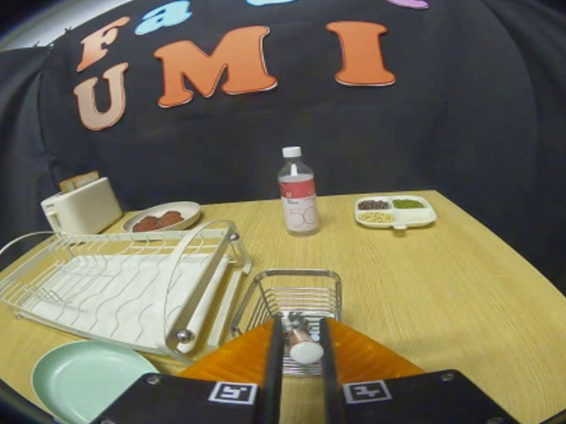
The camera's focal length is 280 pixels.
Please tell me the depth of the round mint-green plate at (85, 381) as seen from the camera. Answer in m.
0.185 m.
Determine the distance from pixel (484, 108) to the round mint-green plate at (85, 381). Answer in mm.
996 mm.
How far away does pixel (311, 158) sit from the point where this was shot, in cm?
68.9 cm.
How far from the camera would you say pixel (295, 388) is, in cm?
19.3 cm.
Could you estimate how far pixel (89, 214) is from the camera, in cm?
58.2 cm.
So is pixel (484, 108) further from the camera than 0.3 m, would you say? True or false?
True.
